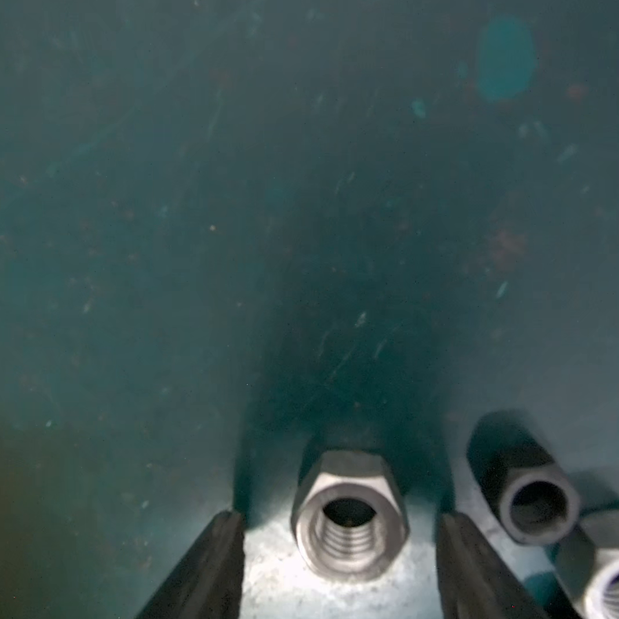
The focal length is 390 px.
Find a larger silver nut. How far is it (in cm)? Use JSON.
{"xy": [345, 524], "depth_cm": 9.6}
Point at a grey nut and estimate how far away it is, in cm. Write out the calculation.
Position in the image: (526, 486)
Endpoints: (498, 517), (564, 473)
Size in the image = √((564 - 498)² + (517 - 473)²) = 79 px
Actual size ≈ 1.7 cm
Depth = focal length × actual size / size in the image = 390 × 1.7 / 79 = 8.4 cm
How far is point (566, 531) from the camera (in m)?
0.086
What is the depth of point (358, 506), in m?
0.096
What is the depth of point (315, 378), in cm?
9.5
